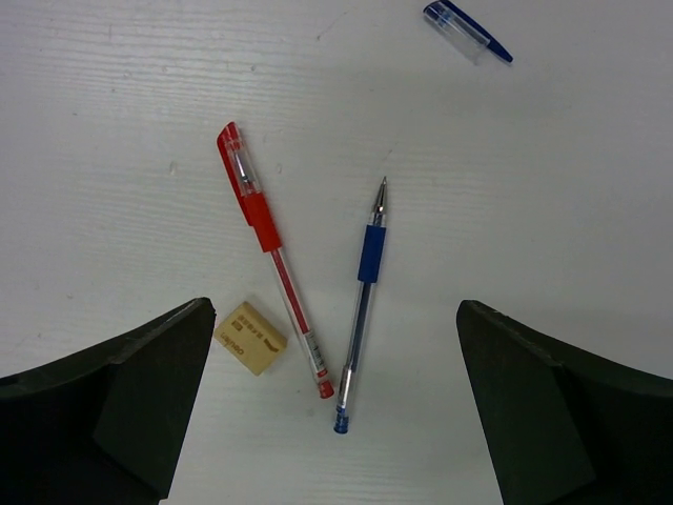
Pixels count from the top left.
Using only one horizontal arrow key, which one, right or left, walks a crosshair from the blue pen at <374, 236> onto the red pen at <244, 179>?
left
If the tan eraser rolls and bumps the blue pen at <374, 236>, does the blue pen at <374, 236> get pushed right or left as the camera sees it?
right
